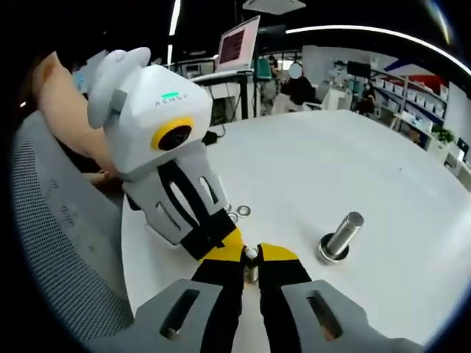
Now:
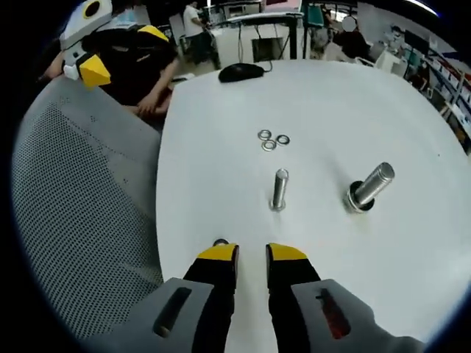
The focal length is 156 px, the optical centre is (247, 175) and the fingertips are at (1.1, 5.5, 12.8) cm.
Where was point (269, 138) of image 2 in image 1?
[230, 211]
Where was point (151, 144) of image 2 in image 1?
[112, 218]
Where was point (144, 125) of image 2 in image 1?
[104, 197]
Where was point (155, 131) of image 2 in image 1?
[115, 205]
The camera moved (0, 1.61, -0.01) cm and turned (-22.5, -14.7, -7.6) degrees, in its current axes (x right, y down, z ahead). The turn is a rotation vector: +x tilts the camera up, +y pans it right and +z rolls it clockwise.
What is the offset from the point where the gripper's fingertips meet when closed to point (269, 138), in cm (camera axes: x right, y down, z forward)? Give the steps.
Same point in image 1: (230, 211)
Lens distortion: too large to triangulate
Depth: about 20.8 cm
Right of the camera: about 3.0 cm
Down from the camera: about -5.1 cm
From the fingertips = (right, down, depth) - fingertips = (3.0, -5.1, 20.8) - (1.1, 5.5, 12.8) = (1.9, -10.6, 8.0) cm
Would closing now pinch that exact spot? no
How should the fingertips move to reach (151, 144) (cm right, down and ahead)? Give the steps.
Same point in image 1: (112, 218)
Lens distortion: too large to triangulate
Depth: about 22.6 cm
Right of the camera: about -16.6 cm
Down from the camera: about -5.3 cm
From the fingertips = (right, down, depth) - fingertips = (-16.6, -5.3, 22.6) - (1.1, 5.5, 12.8) = (-17.7, -10.8, 9.8) cm
Would closing now pinch that exact spot? no
